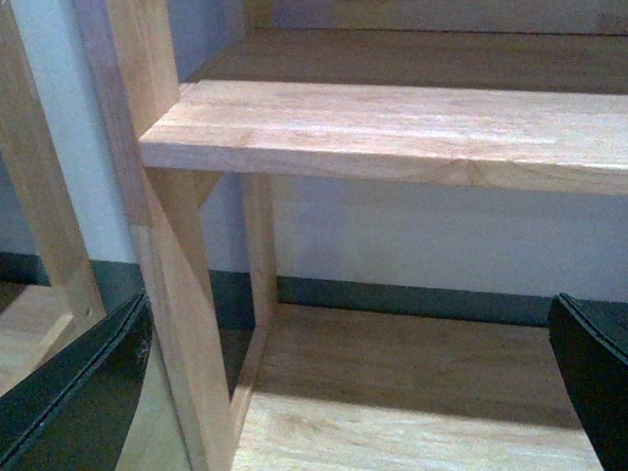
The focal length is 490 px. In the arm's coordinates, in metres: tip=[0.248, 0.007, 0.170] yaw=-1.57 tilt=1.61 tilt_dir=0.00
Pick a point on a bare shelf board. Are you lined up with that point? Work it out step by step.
Bare shelf board: pixel (463, 110)
Going straight down, the gripper lands at: (344, 443)
Gap right in the picture ~ 0.089 m
Gap up in the picture ~ 0.219 m
Picture right, in the arm's axes = (cos(yaw), sin(yaw)) = (cos(-1.57), sin(-1.57)) = (0.001, -1.000)
Picture up, in the arm's axes = (-sin(yaw), cos(yaw)) = (1.000, 0.001)
Move = gap right * picture right + gap up * picture up = 0.089 * (0.001, -1.000) + 0.219 * (1.000, 0.001) = (0.219, -0.089) m
Goal = tip + move = (0.248, 0.007) + (0.219, -0.089) = (0.467, -0.082) m
Length of the move = sqrt(0.219**2 + (-0.089)**2) = 0.236 m
Lined up (within 0.02 m)? 0.236 >= 0.02, so no
